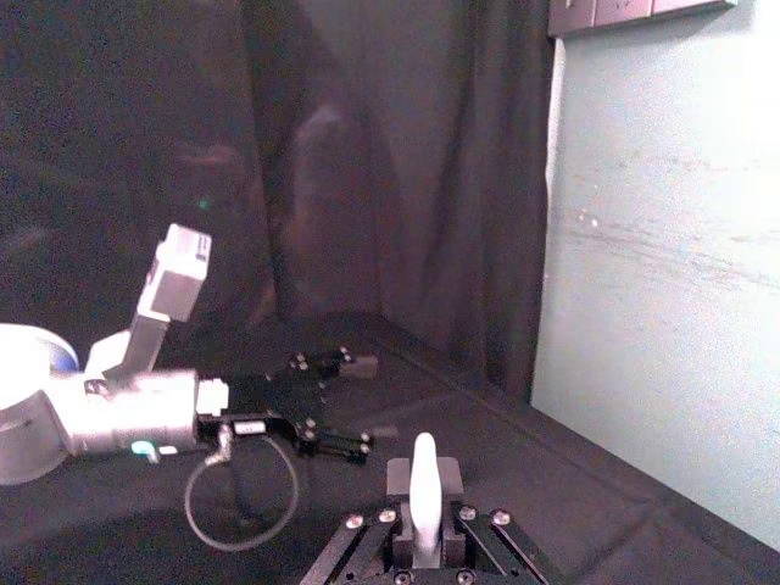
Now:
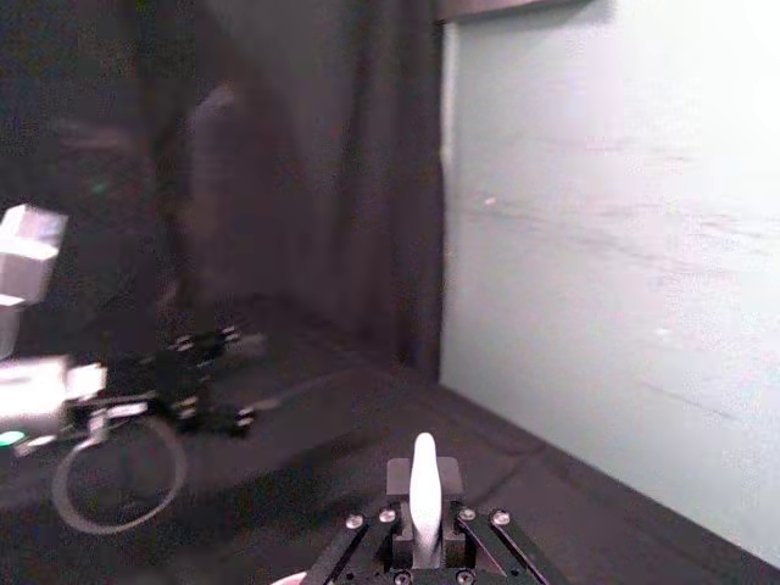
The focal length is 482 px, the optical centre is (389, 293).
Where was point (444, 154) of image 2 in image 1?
[547, 173]
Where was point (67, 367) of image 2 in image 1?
[197, 382]
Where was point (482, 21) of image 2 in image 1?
[594, 35]
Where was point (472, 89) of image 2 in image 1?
[579, 106]
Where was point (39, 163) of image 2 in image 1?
[162, 181]
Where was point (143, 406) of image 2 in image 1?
[264, 425]
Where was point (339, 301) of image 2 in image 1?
[429, 321]
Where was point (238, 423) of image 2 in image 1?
[358, 450]
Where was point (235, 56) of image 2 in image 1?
[343, 77]
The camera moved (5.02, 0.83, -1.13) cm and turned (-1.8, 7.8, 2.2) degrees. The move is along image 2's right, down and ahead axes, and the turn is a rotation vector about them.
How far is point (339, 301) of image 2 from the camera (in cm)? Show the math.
Same point in image 1: (429, 321)
Lens distortion: small
With the camera's turn undone = (429, 321) rotated by (1.8, -7.8, -2.2) degrees = (364, 305)
Shift in x = 364 - 339 = 25 px
Pixels from centre = 364 - 389 = -25 px
Depth = (focal length × move right - pixels from centre × move ahead) / shift = (482 × 5.02 - (-25) × (-1.13)) / 25 = (2419.64 - 28.25) / 25 = 2391.39 / 25 = 95.7 cm
